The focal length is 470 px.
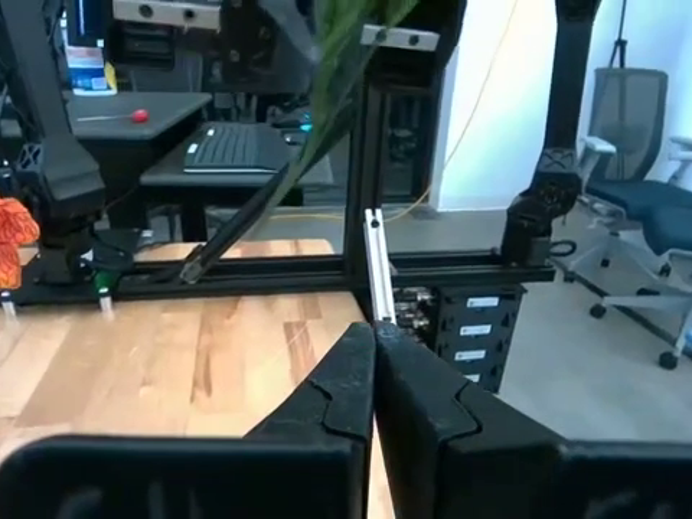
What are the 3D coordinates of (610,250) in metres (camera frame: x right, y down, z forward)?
(1.525, -0.053, 2.791)

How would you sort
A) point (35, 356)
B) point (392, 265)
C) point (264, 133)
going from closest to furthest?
point (35, 356) → point (392, 265) → point (264, 133)

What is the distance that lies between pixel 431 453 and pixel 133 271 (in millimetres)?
585

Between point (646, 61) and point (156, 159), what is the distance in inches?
130.47

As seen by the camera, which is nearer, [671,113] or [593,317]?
[593,317]

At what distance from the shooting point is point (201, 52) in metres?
0.229

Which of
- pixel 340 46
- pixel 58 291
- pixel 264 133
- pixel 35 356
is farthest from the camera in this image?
pixel 264 133

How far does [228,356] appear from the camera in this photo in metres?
0.468

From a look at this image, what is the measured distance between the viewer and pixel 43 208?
47.3cm

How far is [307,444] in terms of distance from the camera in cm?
3.5

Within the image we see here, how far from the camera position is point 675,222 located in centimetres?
212.5

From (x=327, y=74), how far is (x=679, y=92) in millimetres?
3478

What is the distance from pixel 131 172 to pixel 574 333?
2.019 m

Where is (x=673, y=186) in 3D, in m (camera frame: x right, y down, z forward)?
(1.709, -0.380, 2.539)

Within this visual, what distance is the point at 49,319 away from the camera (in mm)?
503

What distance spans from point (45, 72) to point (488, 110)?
332.1 cm

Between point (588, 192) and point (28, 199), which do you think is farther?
point (588, 192)

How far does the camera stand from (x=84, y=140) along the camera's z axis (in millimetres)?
783

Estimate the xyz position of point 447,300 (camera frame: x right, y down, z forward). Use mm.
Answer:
(135, 56, 637)

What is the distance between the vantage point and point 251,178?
0.836m

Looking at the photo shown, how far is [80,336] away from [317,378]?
497 mm

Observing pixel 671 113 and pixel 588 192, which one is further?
pixel 671 113

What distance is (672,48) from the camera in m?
2.928
